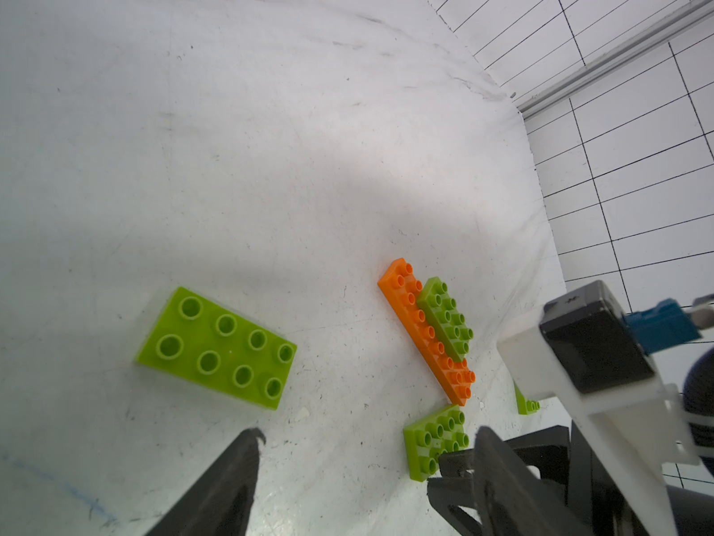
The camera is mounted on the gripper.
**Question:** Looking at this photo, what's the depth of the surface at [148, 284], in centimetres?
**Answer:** 13 centimetres

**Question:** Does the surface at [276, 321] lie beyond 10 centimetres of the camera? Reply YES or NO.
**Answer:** YES

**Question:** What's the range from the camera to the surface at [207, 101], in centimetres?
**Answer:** 17 centimetres

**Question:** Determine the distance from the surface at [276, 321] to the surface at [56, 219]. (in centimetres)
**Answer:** 10 centimetres

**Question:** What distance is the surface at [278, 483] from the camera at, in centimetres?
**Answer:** 15 centimetres

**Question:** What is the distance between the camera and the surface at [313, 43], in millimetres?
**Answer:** 245 millimetres

